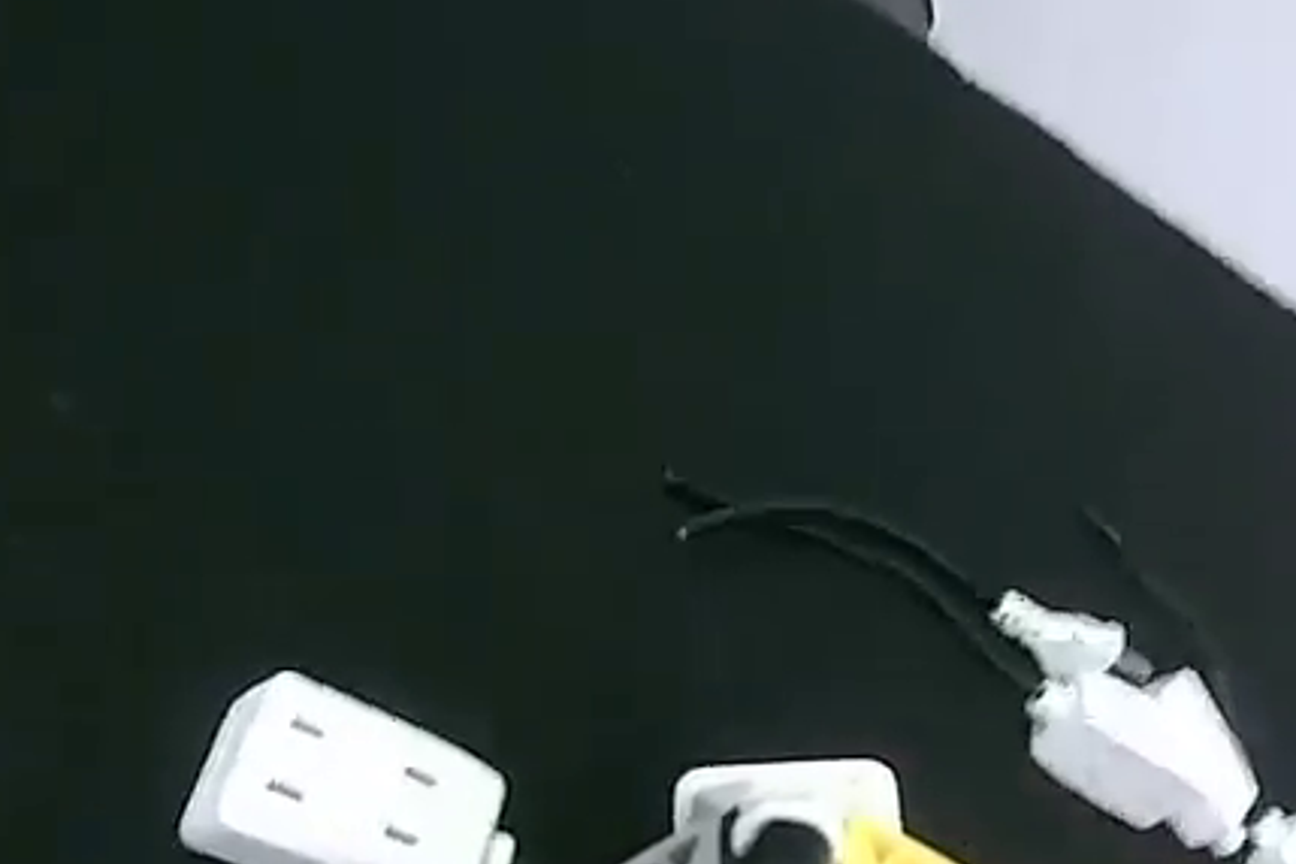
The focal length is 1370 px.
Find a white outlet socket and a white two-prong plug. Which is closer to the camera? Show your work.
White outlet socket: pixel (345, 793), depth: about 24.7 cm
White two-prong plug: pixel (783, 799), depth: about 13.1 cm
Compare the depths: 13.1 < 24.7
Answer: white two-prong plug
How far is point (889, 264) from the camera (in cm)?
45.8
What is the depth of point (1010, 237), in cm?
51.6
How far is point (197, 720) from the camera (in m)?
0.25
